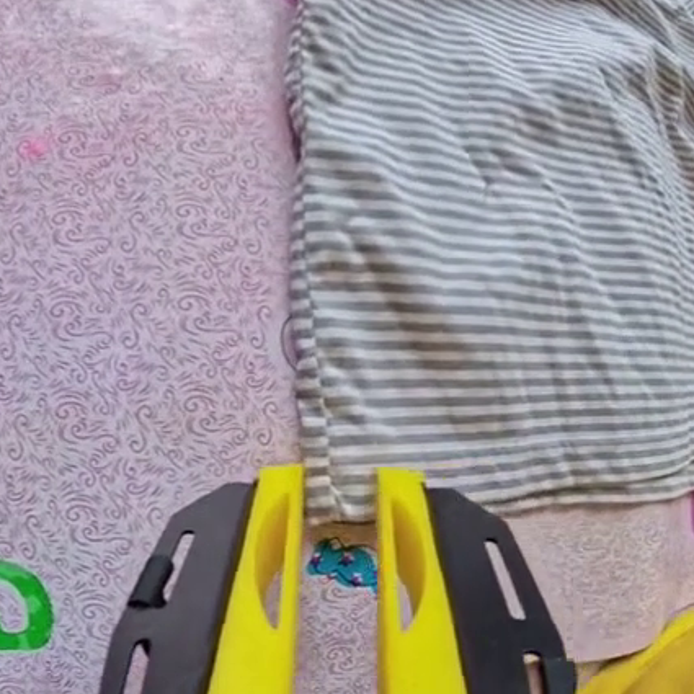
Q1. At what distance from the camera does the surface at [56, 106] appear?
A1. 0.206 m.

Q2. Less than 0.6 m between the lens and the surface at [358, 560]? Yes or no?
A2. Yes.

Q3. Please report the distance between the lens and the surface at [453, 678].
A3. 0.059 m.

